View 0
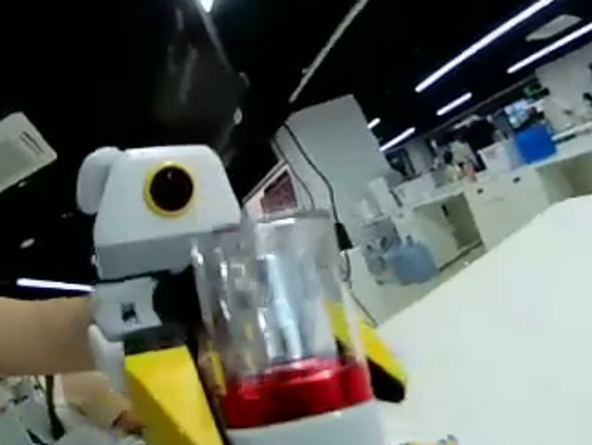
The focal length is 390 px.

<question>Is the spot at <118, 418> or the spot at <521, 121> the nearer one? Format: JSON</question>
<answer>{"answer": "spot at <118, 418>"}</answer>
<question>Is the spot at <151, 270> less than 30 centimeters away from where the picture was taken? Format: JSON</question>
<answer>{"answer": true}</answer>
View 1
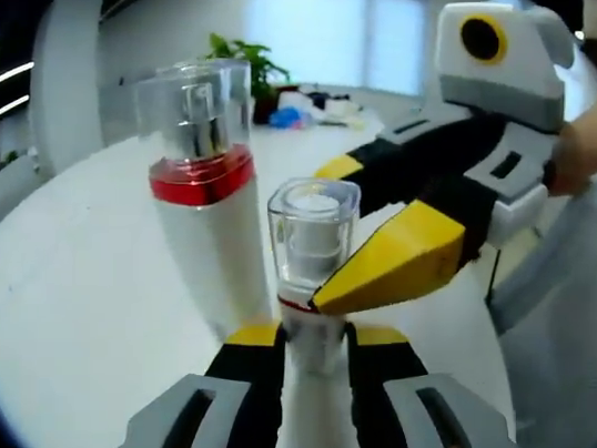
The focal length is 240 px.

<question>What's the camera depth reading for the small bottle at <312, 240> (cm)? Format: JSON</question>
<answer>{"answer_cm": 7}</answer>
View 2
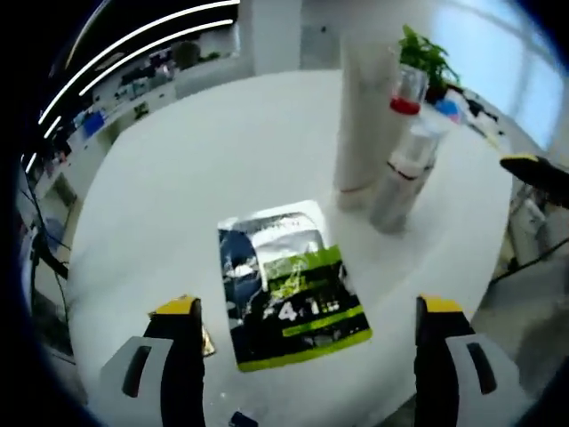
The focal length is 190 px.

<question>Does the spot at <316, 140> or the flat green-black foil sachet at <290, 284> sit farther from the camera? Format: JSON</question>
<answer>{"answer": "spot at <316, 140>"}</answer>
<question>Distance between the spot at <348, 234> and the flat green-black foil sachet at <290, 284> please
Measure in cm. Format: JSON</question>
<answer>{"answer_cm": 8}</answer>
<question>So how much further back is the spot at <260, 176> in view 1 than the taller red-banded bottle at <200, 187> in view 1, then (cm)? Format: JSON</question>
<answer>{"answer_cm": 32}</answer>
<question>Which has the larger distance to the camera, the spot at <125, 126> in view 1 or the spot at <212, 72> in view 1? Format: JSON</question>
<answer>{"answer": "spot at <125, 126> in view 1"}</answer>
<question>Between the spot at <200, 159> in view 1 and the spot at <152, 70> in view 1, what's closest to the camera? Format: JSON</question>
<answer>{"answer": "spot at <200, 159> in view 1"}</answer>
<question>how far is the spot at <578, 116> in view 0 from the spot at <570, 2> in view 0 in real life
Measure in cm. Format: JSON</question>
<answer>{"answer_cm": 166}</answer>
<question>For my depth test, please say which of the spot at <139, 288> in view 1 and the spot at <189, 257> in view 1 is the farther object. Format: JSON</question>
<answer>{"answer": "spot at <139, 288> in view 1"}</answer>
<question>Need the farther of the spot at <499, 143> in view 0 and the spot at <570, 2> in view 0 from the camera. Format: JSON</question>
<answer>{"answer": "spot at <570, 2> in view 0"}</answer>
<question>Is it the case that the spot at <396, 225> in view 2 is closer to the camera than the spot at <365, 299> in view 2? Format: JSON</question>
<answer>{"answer": false}</answer>
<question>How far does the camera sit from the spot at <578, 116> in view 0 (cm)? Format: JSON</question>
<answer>{"answer_cm": 419}</answer>
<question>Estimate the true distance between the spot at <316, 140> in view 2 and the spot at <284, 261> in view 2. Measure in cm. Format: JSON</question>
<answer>{"answer_cm": 23}</answer>
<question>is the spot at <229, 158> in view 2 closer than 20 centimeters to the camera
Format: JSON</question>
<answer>{"answer": false}</answer>
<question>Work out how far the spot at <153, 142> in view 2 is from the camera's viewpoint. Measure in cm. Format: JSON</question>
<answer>{"answer_cm": 36}</answer>
